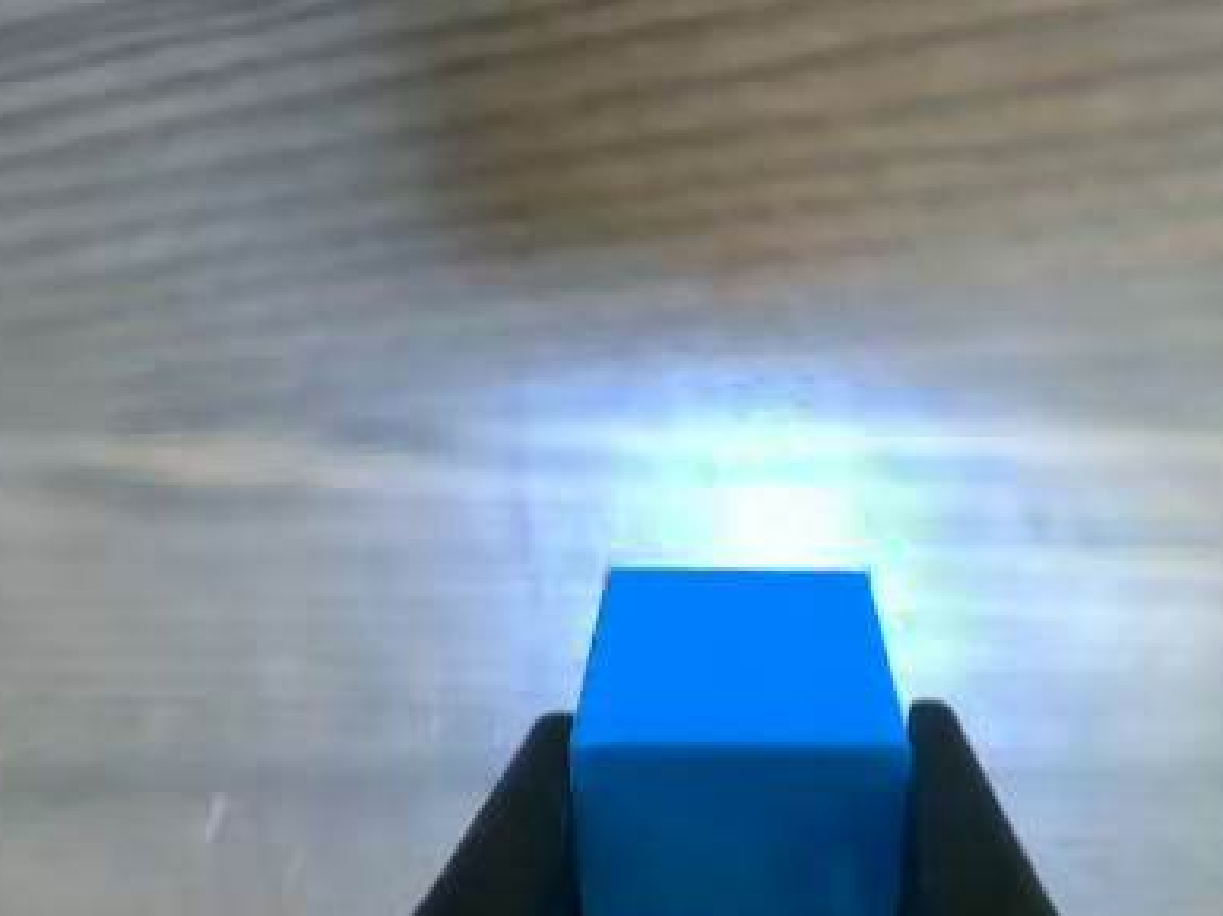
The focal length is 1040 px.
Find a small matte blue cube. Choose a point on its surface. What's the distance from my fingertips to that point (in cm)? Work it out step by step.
Where the fingertips would meet: at (711, 780), depth: about 9.9 cm
Small matte blue cube: at (736, 724), depth: about 8.3 cm
Forward = object depth - fingertip depth = 8.3 - 9.9 = -1.6 cm
Right of the fingertips: about 0.2 cm
Down from the fingertips: about -0.9 cm
Distance = sqrt(forward^2 + right^2 + down^2) = sqrt((-1.6)^2 + 0.2^2 + (-0.9)^2) = 1.8 cm
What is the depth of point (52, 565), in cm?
20.9
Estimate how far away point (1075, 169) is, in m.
0.18
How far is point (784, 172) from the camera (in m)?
0.18
